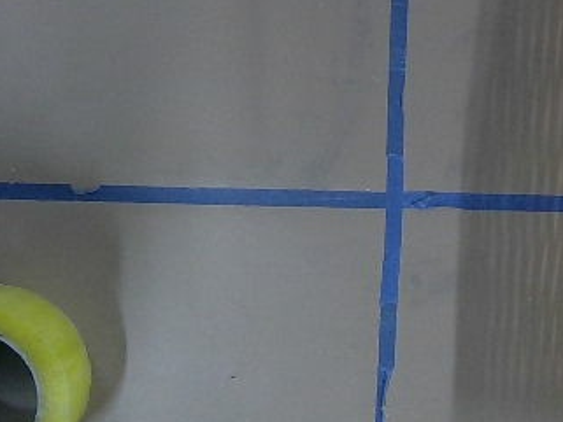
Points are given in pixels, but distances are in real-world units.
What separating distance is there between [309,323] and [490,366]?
0.112 m

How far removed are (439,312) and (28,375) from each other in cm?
24.9

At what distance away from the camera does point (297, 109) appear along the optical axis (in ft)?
1.560

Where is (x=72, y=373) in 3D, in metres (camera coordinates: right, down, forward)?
(-0.119, 0.093, 0.465)

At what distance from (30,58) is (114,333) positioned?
16.8 centimetres

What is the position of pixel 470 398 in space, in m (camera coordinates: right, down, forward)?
(0.115, 0.114, 0.487)

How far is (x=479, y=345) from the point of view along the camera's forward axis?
0.485 m

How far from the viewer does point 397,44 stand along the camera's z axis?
0.472m

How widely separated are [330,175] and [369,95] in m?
0.052

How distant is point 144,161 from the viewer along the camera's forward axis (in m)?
0.479

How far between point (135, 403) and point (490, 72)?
28.8 centimetres

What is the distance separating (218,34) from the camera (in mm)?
473

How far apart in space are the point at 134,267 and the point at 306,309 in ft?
0.344

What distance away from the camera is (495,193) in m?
0.478

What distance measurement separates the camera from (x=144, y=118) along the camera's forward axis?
477mm

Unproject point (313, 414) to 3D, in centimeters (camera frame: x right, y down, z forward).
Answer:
(1.9, 12.3, 48.9)

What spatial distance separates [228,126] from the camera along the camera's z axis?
1.564ft

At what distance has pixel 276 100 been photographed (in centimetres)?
47.5
